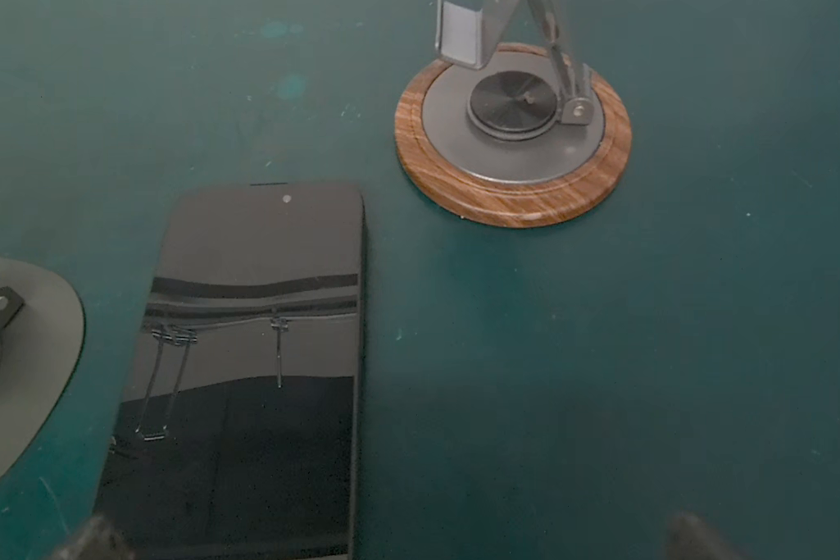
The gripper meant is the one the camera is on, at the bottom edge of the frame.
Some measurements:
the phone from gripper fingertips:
8 centimeters
